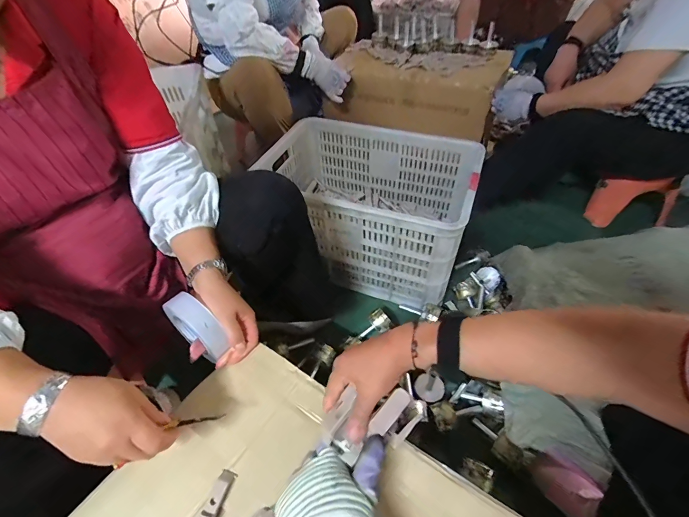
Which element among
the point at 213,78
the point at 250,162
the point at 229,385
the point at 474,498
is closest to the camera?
the point at 474,498

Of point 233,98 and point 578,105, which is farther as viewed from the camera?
point 233,98

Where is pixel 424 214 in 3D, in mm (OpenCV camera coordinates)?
(254, -140, 1098)

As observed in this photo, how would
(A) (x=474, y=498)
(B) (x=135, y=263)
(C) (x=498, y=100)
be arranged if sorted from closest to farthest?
(A) (x=474, y=498) < (B) (x=135, y=263) < (C) (x=498, y=100)

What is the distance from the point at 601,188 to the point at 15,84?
4.538 ft

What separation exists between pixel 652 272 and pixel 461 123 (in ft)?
2.302

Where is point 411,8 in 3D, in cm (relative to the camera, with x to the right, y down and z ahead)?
(34.8, -129.3, 178.2)

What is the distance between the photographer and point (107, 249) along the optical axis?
1.751 ft

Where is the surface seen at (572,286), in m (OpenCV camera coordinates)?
(0.498, 0.061, 0.752)

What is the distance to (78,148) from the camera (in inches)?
18.87

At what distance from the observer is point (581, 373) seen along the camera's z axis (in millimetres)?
282

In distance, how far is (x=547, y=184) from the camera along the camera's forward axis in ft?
3.829

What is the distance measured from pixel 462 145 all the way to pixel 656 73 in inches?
18.05

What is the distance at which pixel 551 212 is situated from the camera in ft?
4.085

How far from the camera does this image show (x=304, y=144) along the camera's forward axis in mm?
1082

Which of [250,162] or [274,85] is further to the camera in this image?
[250,162]

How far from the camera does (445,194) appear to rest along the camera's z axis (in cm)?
102.3

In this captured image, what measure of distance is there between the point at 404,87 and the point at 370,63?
0.520 feet

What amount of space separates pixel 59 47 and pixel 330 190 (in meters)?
0.796

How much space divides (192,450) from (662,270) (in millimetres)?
926

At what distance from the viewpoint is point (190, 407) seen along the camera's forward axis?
483mm

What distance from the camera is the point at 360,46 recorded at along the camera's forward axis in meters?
1.273

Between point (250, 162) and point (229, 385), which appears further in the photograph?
point (250, 162)
